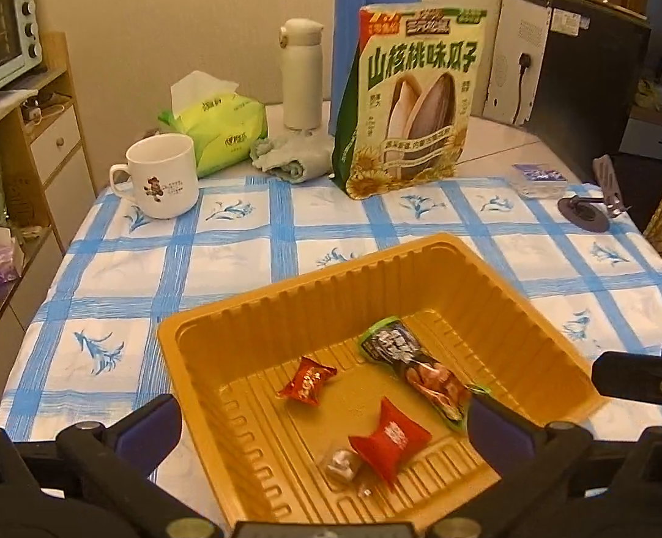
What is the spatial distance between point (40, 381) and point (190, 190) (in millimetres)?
286

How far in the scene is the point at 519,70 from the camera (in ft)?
3.23

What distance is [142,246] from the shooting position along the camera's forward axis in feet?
1.61

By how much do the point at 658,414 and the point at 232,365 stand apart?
1.292 ft

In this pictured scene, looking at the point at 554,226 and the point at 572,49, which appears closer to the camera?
the point at 554,226

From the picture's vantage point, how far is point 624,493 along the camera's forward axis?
5.9cm

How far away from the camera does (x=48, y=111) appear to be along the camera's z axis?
40.71 inches

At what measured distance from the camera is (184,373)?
11.25 inches

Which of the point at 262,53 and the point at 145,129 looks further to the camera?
the point at 145,129

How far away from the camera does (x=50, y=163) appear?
3.368 feet

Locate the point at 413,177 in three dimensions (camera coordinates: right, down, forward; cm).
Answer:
(11.3, -12.5, 60.9)

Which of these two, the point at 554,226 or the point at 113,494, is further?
the point at 554,226

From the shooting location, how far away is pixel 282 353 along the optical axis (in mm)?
370

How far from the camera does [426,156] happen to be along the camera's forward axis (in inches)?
23.26

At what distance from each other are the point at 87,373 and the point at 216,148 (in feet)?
1.19

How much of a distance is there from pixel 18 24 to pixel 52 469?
1.29 meters

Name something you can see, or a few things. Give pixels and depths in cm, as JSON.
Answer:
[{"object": "mug", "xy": [159, 177], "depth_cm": 48.8}, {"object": "orange tray", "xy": [520, 324], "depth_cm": 34.6}]

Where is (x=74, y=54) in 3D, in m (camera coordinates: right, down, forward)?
(-0.729, -0.625, 1.056)
